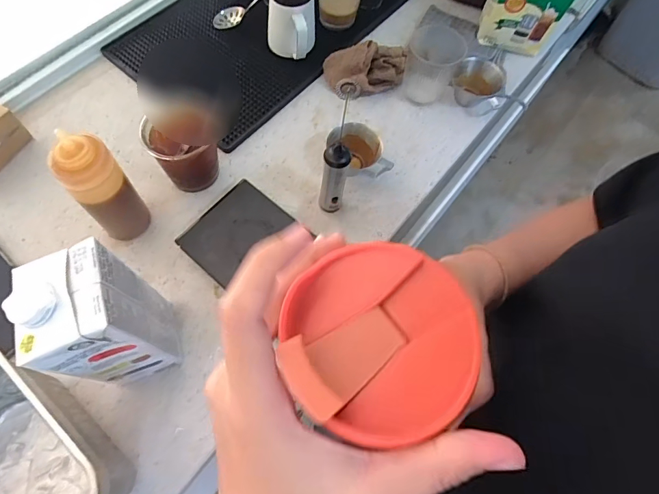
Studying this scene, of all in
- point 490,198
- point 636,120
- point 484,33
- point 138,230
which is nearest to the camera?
point 138,230

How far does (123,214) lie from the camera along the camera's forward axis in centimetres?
49.0

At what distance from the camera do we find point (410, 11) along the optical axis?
686 mm

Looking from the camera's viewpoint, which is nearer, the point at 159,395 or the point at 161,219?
the point at 159,395

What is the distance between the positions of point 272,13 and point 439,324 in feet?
1.82

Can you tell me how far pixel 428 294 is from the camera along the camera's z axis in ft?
0.60

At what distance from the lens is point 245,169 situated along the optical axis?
0.57m

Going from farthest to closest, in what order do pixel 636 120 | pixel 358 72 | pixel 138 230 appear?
pixel 636 120 > pixel 358 72 > pixel 138 230

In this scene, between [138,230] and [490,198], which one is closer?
[138,230]

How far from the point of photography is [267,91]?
616mm

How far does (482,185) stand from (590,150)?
62.2 centimetres

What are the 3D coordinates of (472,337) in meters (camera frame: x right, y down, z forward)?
(0.054, 0.034, 0.174)

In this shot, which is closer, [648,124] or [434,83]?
[434,83]

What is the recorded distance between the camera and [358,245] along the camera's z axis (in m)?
0.19

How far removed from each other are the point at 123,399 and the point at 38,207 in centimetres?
27.0

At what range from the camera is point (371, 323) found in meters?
0.18

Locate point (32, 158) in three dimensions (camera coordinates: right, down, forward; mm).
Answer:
(-413, -123, 553)

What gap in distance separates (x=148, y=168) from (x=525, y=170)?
1313mm

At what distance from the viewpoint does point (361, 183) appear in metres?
0.58

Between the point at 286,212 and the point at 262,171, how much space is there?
0.231 ft

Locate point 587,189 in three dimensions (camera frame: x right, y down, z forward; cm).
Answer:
(91.5, -21.4, 158.9)

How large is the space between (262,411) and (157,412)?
366mm

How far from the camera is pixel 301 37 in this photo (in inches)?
23.08
